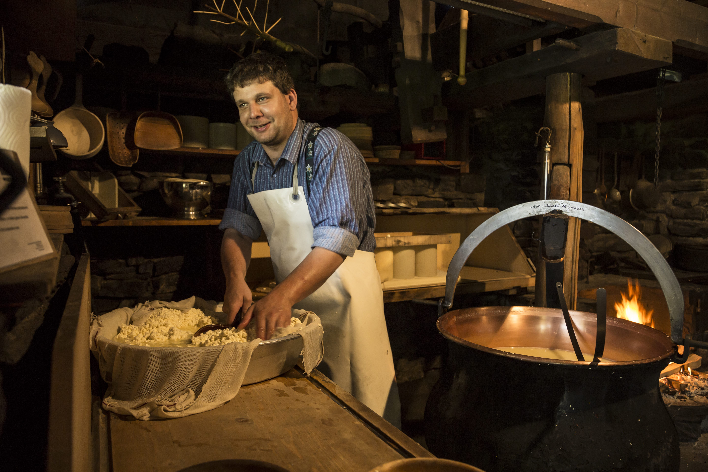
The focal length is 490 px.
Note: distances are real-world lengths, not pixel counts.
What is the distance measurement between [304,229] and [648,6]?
2.35 m

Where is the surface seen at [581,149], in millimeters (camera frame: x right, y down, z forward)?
(1478, -562, 3168)

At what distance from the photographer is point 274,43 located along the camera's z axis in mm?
3533

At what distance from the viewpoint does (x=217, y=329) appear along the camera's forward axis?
1.60 metres

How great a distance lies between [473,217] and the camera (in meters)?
4.82

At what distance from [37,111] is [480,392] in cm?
185

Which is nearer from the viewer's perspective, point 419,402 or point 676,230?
point 419,402

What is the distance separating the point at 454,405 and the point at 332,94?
8.54 feet

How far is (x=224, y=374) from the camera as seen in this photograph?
129 cm

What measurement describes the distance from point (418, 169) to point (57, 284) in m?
3.86

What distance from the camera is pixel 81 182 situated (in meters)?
3.12

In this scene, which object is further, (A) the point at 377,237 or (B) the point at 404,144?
(B) the point at 404,144

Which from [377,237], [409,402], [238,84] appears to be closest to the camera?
[238,84]

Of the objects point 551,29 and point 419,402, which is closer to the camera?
point 551,29

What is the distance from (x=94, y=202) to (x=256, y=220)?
126 centimetres

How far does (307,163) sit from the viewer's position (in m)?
2.14

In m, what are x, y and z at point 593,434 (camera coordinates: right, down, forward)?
(0.80, 0.66, 1.63)

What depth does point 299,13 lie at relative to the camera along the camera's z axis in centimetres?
462

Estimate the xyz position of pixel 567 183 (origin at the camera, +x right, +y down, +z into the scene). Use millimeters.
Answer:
(1358, -331, 3100)

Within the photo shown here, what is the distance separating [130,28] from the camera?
3920 millimetres

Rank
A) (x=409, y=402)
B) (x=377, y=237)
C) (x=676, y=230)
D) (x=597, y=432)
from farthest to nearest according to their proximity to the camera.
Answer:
(x=676, y=230) → (x=409, y=402) → (x=377, y=237) → (x=597, y=432)

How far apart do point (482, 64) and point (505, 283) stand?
211cm

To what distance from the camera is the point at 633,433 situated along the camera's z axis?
1648mm
